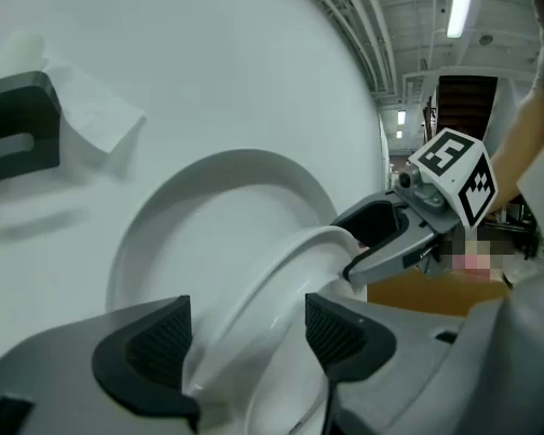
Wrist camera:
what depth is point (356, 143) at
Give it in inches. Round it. 47 inches
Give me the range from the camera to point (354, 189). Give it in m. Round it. 1.15 metres
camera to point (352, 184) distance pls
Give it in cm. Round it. 110 centimetres
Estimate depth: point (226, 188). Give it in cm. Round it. 18 centimetres
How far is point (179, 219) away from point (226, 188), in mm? 63 millimetres
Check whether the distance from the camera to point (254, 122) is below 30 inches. yes
